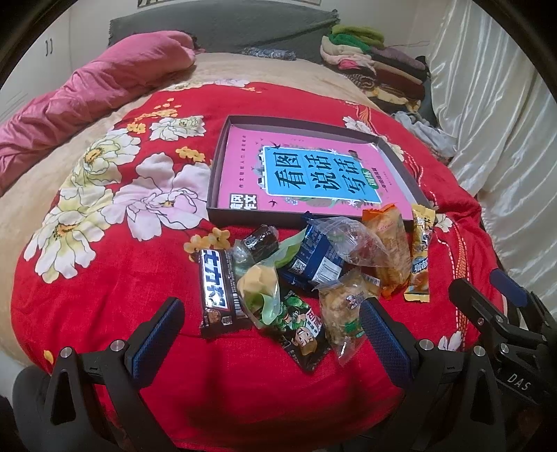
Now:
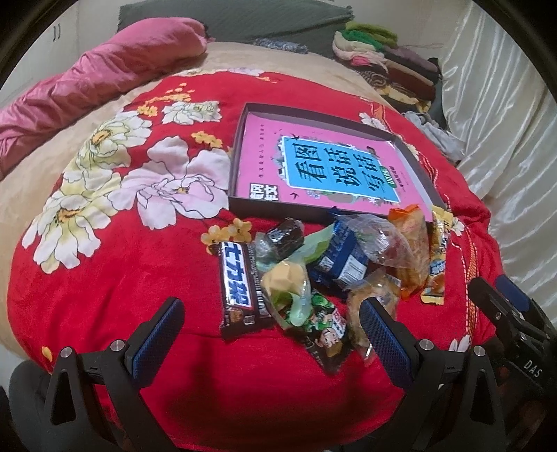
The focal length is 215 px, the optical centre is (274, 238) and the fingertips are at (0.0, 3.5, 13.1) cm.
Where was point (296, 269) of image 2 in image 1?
[268, 272]
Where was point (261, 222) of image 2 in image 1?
[239, 230]
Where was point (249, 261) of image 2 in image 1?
[226, 266]
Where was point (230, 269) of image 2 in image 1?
[209, 274]
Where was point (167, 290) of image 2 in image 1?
[154, 294]
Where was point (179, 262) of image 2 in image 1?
[164, 269]
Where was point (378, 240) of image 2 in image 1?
[348, 240]
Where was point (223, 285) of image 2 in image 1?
[202, 289]
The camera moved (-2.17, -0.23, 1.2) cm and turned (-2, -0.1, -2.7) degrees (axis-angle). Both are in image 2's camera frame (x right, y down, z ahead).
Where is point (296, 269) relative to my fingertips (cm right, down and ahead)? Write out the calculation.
In image 1: (268, 272)
Lens distortion: small
Corrected for the turn = (268, 272) rotated by (2, 0.1, 2.7) degrees = (267, 264)
Parallax in x = 267 - 296 = -29 px
Pixels from centre = 267 - 274 = -7 px
Depth = (focal length * move right - pixels from centre * move ahead) / parallax = (215 * (-2.17) - (-7) * 1.2) / (-29) = (-466.55 - (-8.4)) / (-29) = -458.15 / (-29) = 15.8 cm
Right of the camera = (x - centre x) * depth / focal length = (296 - 274) * 15.8 / 215 = 1.6 cm
Down from the camera = (y - centre y) * depth / focal length = (269 - 238) * 15.8 / 215 = 2.3 cm
Offset = (right, down, depth) - fingertips = (1.6, 2.3, 15.8) - (0.0, 3.5, 13.1) = (1.6, -1.2, 2.7) cm
Between the fingers? no
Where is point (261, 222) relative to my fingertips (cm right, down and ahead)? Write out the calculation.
In image 1: (239, 230)
Lens distortion: small
Corrected for the turn = (239, 230) rotated by (2, 0.1, 2.7) degrees = (240, 221)
Parallax in x = 240 - 261 = -21 px
Pixels from centre = 240 - 274 = -34 px
Depth = (focal length * move right - pixels from centre * move ahead) / parallax = (215 * (-2.17) - (-34) * 1.2) / (-21) = (-466.55 - (-40.8)) / (-21) = -425.75 / (-21) = 20.3 cm
Right of the camera = (x - centre x) * depth / focal length = (261 - 274) * 20.3 / 215 = -1.2 cm
Down from the camera = (y - centre y) * depth / focal length = (222 - 238) * 20.3 / 215 = -1.5 cm
Offset = (right, down, depth) - fingertips = (-1.2, -1.5, 20.3) - (0.0, 3.5, 13.1) = (-1.2, -5.0, 7.2) cm
Between the fingers? no
